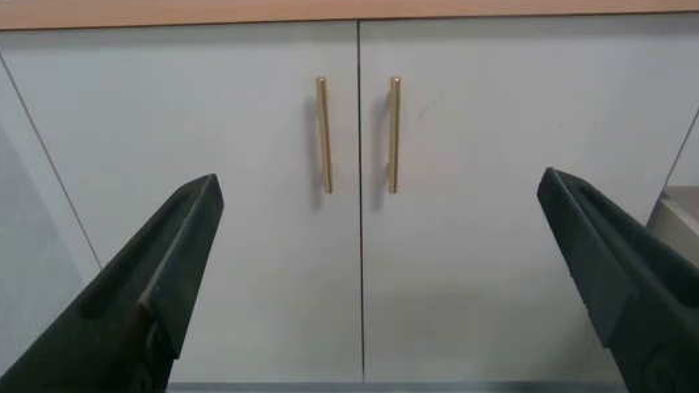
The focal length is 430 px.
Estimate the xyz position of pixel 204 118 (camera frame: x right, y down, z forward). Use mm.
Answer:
(-179, -96, 533)

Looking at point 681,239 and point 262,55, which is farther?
point 681,239

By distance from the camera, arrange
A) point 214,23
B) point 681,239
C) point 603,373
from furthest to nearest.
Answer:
point 603,373 → point 681,239 → point 214,23

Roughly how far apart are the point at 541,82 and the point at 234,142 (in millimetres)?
383

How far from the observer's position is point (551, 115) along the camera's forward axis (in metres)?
0.524

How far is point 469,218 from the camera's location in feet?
2.020

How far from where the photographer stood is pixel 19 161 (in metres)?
0.569

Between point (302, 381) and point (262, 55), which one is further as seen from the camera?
point (302, 381)

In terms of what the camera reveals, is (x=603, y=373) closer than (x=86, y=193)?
No

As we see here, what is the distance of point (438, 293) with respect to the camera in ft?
2.306

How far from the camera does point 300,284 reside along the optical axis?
695mm

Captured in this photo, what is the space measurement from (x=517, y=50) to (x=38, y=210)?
668mm

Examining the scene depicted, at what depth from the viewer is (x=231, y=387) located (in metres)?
0.914

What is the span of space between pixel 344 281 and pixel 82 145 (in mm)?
421

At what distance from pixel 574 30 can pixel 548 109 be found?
0.304 ft

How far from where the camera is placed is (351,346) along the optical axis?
78.6 cm

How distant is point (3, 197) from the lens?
21.49 inches

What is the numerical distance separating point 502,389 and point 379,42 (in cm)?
77.9

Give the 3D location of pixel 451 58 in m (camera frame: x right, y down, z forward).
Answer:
(0.117, -0.157, 0.487)

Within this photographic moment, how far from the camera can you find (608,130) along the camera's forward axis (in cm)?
53.3

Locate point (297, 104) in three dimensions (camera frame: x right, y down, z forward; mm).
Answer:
(-61, -111, 521)

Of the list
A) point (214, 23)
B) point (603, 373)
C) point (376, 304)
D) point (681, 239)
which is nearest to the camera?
point (214, 23)

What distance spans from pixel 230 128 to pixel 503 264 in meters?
0.454
